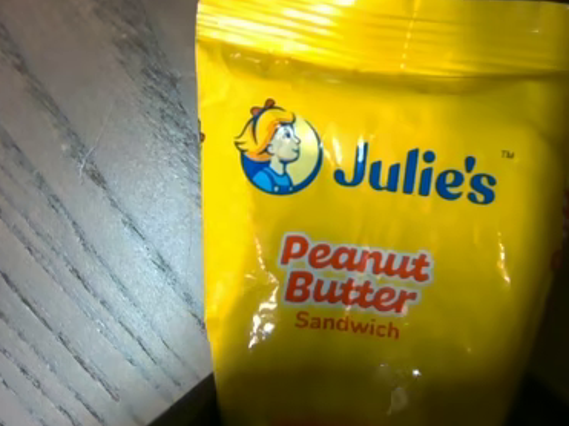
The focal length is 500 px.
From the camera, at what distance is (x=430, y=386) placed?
0.067 m

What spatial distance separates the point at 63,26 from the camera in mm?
99

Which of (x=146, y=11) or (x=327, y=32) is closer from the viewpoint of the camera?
(x=327, y=32)

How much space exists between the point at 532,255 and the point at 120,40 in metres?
0.081

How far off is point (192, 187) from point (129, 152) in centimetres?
1.3

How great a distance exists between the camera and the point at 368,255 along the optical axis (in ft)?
0.226

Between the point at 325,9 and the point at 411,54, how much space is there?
14mm

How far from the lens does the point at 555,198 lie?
6.6 centimetres

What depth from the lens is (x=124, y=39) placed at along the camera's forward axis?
0.097 meters

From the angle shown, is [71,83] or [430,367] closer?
[430,367]

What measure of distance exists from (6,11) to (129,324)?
0.206ft

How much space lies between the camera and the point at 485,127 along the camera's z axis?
0.068 metres

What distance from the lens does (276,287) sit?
0.071 meters

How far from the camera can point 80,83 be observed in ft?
0.327

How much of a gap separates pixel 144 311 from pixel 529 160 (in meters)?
0.078

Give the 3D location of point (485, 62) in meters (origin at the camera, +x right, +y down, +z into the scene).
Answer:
(0.029, -0.022, 0.069)

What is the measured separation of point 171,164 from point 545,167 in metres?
0.067

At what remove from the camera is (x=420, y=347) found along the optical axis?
6.7 centimetres

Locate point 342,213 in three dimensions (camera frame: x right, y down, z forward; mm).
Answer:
(8, 0, 70)

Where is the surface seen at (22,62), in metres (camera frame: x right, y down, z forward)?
(-0.048, -0.028, 0.101)

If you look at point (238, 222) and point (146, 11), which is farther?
point (146, 11)
